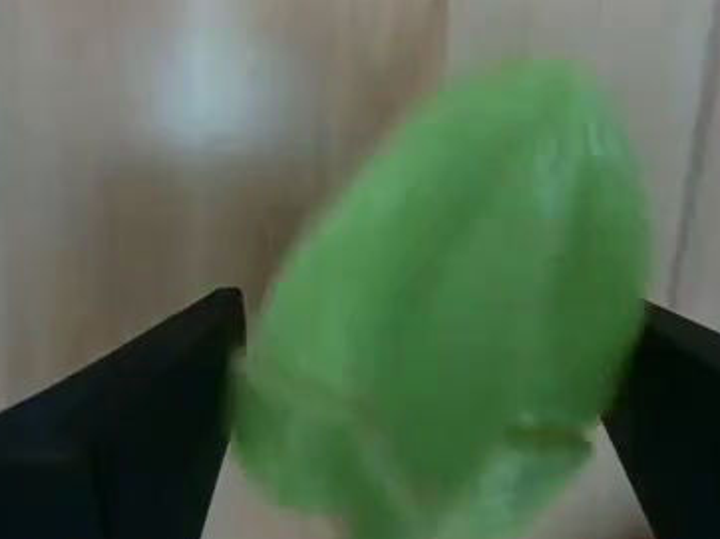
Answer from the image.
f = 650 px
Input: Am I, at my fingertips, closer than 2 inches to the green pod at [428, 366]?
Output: yes
